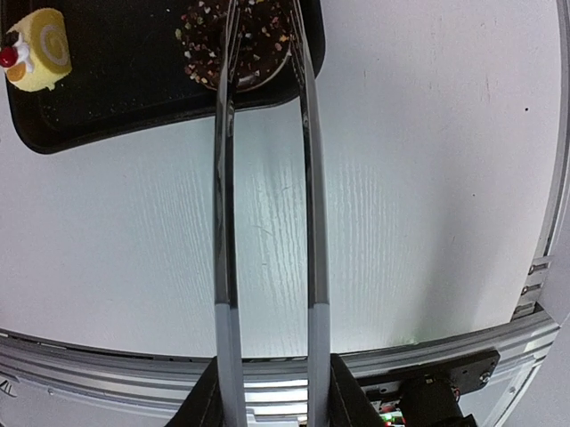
Would the yellow roll cake at x=40, y=53 need a longer hook than the metal rail at x=268, y=374 to pull it in to the camera? -> No.
Rotating the picture 90 degrees counterclockwise, which would sit farther left, the metal rail at x=268, y=374 or the chocolate donut at x=259, y=45? -> The chocolate donut.
To drag a selection box from the center of the yellow roll cake at x=40, y=53 to the center of the metal rail at x=268, y=374 in top-origin pixel coordinates, would the y displacement be positive or negative? -> Positive.
If columns are counted from the image's left edge, is the metal rail at x=268, y=374's column number minus the yellow roll cake at x=40, y=53's positive or negative? -> Positive.
Camera's view: is leftward or rightward the way to push the yellow roll cake at x=40, y=53 so it ends up touching the metal rail at x=268, y=374? -> Rightward.
Towing the metal rail at x=268, y=374 and the chocolate donut at x=259, y=45 away from the lens together, is the metal rail at x=268, y=374 the trailing one? -> No.
